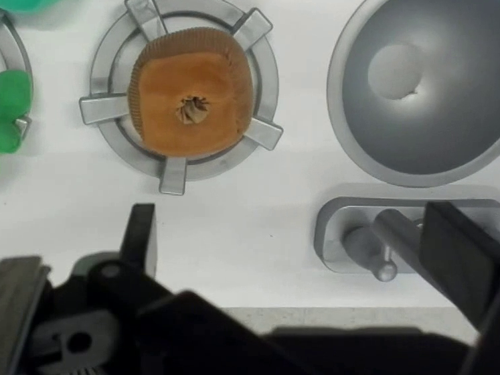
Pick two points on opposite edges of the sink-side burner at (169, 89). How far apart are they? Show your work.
Physical size ≈ 13.2 cm
Opposite edges: (92, 68), (272, 118)
Apparent size = √((272 − 92)² + (118 − 68)²) = 187 px
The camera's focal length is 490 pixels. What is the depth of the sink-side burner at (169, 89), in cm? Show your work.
Depth = focal length × physical size / apparent size = 490 × 13.2 / 187 = 34.6 cm
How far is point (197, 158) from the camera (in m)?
0.36
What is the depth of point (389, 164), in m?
0.38
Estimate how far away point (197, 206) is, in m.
0.38
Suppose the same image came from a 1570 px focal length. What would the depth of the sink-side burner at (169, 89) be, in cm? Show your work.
Depth = focal length × physical size / apparent size = 1570 × 13.2 / 187 = 110.8 cm
